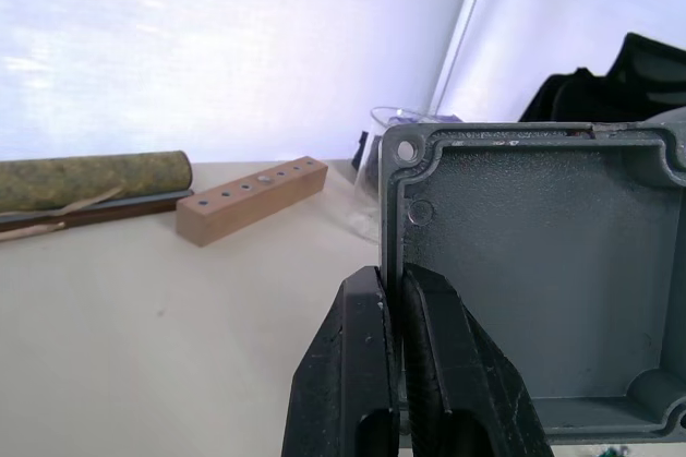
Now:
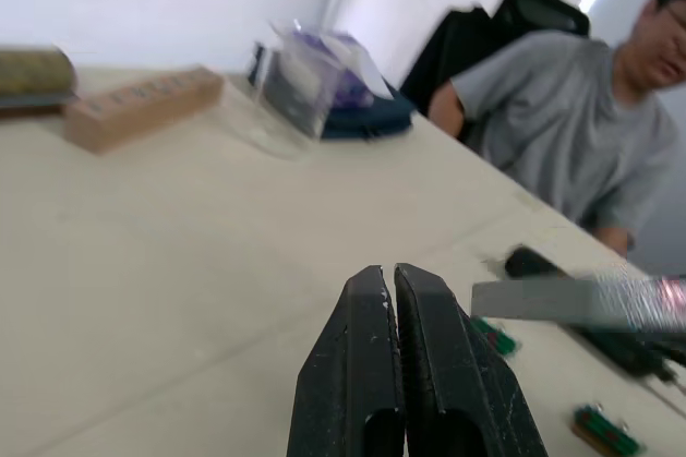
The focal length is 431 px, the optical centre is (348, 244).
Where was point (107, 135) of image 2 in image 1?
[211, 227]
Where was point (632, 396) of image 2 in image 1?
out of view
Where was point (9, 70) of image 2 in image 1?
[138, 173]
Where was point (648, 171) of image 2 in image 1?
out of view
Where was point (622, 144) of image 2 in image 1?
out of view
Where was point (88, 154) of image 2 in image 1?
[193, 245]
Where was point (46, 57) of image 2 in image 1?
[168, 157]
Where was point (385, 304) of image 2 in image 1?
on the gripper
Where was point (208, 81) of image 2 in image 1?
[312, 169]
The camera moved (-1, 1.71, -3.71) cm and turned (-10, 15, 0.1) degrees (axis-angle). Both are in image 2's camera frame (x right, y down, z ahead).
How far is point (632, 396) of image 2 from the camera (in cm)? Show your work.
In image 1: out of view, so can't triangulate
Depth ≈ 37.1 cm
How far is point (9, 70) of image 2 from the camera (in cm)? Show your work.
In image 1: (138, 173)
Lens distortion: too large to triangulate
Depth ≈ 37.6 cm
